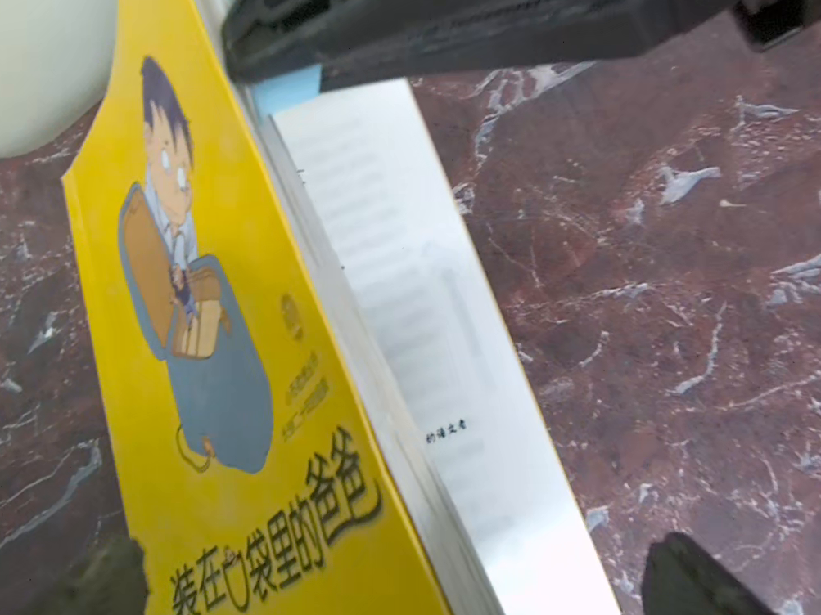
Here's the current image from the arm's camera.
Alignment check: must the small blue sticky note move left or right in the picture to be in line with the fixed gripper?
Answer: right
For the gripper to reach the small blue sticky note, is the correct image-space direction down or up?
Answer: up
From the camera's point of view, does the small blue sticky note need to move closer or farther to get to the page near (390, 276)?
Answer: farther
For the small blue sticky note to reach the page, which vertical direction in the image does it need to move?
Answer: down
